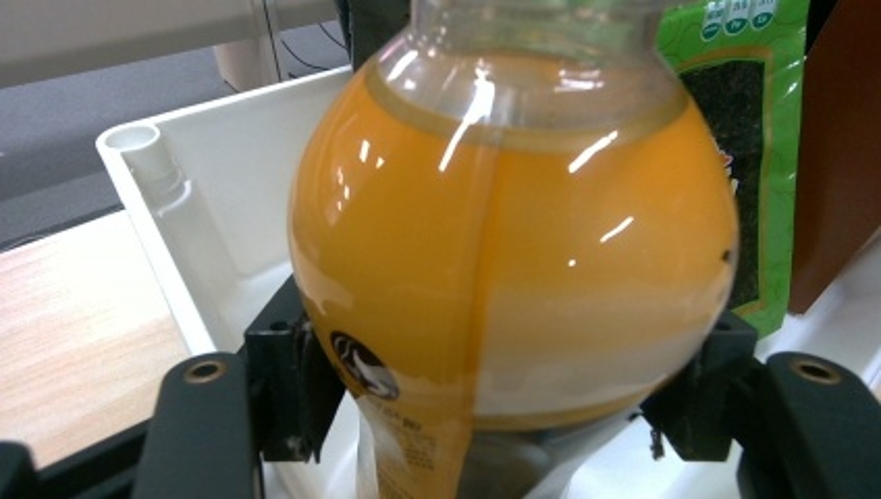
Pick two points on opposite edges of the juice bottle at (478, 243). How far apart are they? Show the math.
Physical size ≈ 6.2 cm
Edge pixels: (308, 310), (718, 150)
Size in pixels = √((718 − 308)² + (310 − 150)²) = 440 px
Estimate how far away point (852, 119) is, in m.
0.157
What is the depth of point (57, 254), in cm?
22.0
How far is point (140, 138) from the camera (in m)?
0.152
